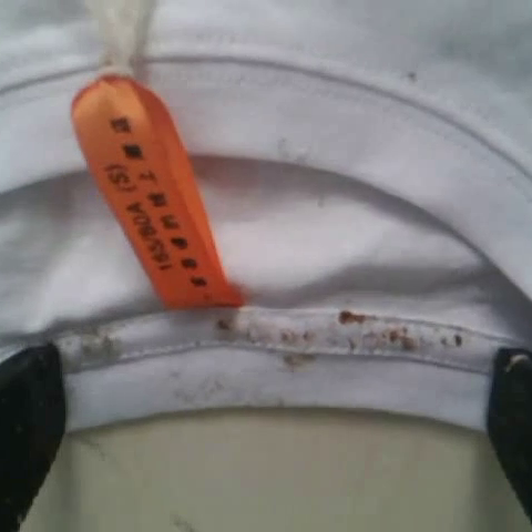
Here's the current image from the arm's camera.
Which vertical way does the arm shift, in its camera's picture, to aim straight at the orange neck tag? up
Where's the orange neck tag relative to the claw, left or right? left
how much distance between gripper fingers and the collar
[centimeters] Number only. 1.8
